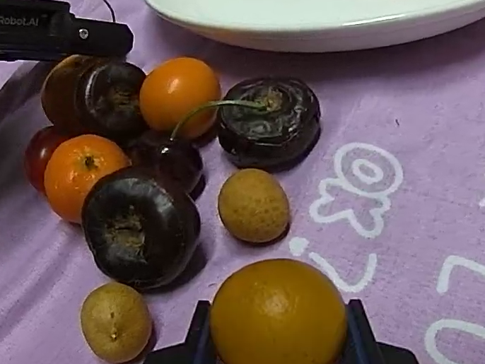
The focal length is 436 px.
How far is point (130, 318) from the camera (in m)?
0.127
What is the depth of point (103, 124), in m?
0.176
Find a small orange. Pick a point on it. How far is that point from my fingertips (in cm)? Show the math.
Where the fingertips would meet: pixel (287, 323), depth ≈ 12.9 cm
Small orange: pixel (277, 324), depth ≈ 9.9 cm
Ahead = object depth - fingertip depth = 9.9 - 12.9 = -3.0 cm
Right of the fingertips ≈ -0.2 cm
Down from the fingertips ≈ -0.8 cm
Distance = sqrt(ahead^2 + right^2 + down^2) = sqrt((-3.0)^2 + (-0.2)^2 + (-0.8)^2) = 3.1 cm
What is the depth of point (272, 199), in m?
0.143
